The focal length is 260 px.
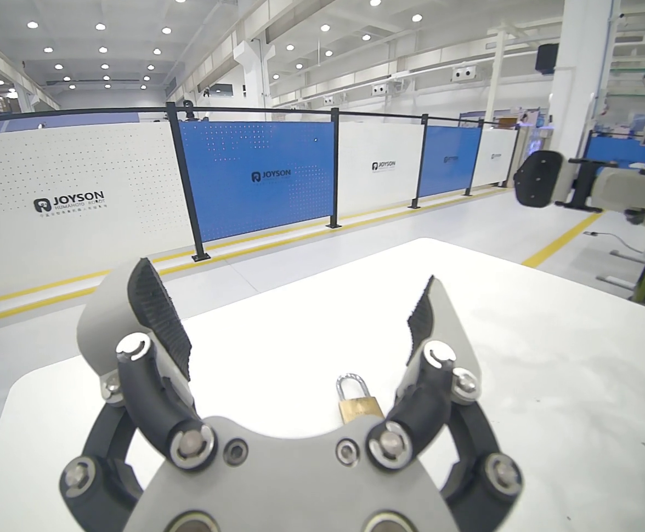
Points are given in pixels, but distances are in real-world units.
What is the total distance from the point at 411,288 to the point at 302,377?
0.319 meters

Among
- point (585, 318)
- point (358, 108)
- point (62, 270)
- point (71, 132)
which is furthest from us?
point (358, 108)

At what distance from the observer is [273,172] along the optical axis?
7.570 ft

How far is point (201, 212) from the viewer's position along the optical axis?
2036mm

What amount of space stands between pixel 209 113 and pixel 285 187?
0.854m

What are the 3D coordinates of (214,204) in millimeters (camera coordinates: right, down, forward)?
(-879, -503, 2077)

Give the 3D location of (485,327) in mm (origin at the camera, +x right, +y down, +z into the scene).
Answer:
(276, 104, 458)

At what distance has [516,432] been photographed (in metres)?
0.291

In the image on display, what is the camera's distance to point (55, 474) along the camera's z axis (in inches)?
8.61

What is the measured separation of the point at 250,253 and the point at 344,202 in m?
1.304

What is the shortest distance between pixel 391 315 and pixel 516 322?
0.708 ft

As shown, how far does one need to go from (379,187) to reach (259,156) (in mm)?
1651

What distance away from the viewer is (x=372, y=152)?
2.986 m

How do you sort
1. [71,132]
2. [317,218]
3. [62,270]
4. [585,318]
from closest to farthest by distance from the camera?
[585,318], [71,132], [62,270], [317,218]

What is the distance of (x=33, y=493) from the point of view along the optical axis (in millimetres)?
198

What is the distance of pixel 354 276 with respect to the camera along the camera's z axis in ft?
1.995

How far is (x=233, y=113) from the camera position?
2021 mm

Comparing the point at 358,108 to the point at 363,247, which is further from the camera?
the point at 358,108

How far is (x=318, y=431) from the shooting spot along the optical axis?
0.944 ft

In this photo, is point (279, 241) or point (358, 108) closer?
point (279, 241)

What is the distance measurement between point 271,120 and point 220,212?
896 millimetres

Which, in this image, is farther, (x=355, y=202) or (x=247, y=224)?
(x=355, y=202)

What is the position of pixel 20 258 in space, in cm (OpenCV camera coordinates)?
(-192.9, -5.1, 141.4)
